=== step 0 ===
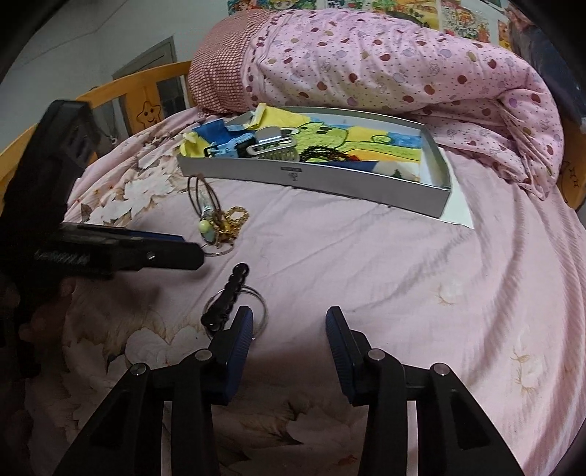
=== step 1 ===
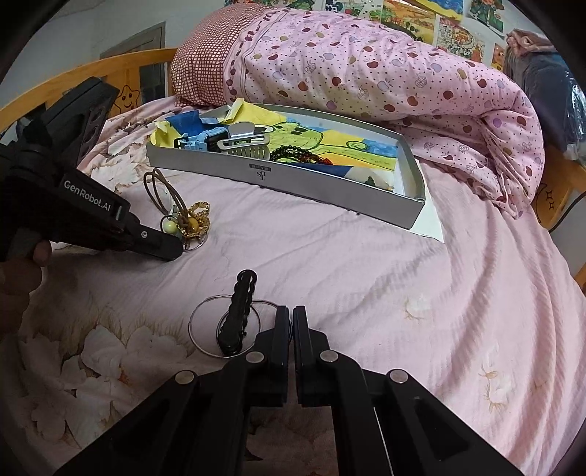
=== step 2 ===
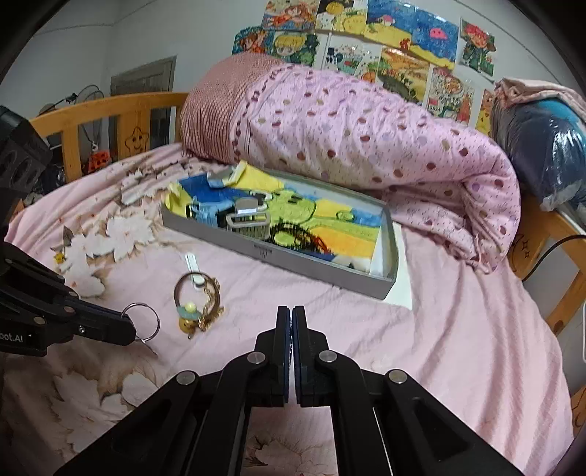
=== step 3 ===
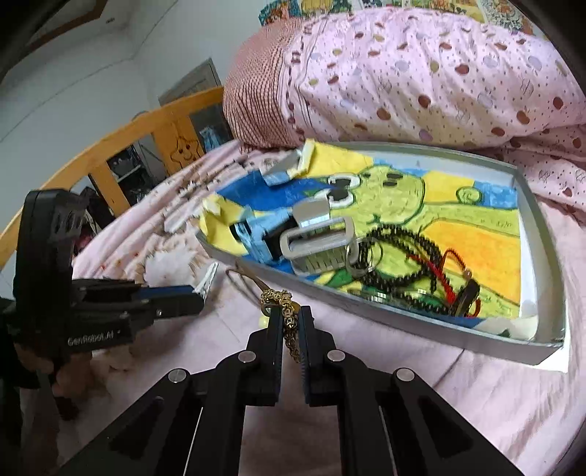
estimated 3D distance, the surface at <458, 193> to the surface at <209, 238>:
11.7 in
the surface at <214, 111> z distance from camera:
52.9 in
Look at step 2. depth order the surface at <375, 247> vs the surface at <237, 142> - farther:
the surface at <237, 142>
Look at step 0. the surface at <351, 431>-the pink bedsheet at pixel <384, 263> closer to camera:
the surface at <351, 431>
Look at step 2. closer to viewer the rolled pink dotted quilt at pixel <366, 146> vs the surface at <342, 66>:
the rolled pink dotted quilt at pixel <366, 146>
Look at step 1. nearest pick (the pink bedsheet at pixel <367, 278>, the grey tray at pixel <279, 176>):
the pink bedsheet
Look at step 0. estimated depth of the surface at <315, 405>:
3.9 in
